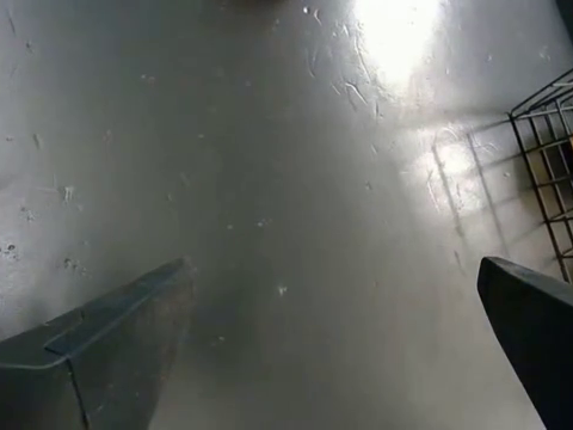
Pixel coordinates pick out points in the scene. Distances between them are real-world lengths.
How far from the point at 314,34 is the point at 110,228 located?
160mm

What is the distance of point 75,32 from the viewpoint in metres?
0.17

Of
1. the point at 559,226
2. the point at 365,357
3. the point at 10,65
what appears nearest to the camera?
the point at 10,65

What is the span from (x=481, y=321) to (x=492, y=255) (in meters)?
0.05

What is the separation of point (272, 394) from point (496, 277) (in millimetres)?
126

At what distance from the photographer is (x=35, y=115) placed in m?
0.16

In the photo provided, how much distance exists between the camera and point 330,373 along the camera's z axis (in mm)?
197

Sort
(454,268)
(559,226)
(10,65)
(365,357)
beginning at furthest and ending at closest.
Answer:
(559,226) > (454,268) > (365,357) > (10,65)

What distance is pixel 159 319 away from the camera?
0.283ft

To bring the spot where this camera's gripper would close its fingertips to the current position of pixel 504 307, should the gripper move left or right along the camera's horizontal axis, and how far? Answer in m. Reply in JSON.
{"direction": "right", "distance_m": 0.038}

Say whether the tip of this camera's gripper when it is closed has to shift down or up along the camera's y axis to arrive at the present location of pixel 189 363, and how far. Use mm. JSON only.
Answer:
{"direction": "down", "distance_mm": 46}

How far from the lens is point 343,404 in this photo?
7.75 inches

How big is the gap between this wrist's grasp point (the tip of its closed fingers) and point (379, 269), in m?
0.12

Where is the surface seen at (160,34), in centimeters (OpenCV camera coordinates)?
(-6.1, -8.8, 19.1)

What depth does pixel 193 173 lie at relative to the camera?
18.5 centimetres

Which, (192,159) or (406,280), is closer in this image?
(192,159)

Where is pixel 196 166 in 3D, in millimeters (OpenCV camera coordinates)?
(-42, -23, 187)

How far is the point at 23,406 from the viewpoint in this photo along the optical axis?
51 millimetres

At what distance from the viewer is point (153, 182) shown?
0.18 meters

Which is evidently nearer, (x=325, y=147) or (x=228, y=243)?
(x=228, y=243)

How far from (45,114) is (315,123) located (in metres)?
0.13

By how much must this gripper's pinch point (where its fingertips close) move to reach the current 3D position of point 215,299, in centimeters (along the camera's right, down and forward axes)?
(-4.9, 2.0, 7.2)

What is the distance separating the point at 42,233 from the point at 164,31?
10.9 centimetres

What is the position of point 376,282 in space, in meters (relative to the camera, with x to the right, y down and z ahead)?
(0.052, 0.038, 0.219)

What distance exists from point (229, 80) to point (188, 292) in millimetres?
133

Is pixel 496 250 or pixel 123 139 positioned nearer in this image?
pixel 123 139

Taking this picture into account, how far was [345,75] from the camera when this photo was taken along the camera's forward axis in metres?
0.24
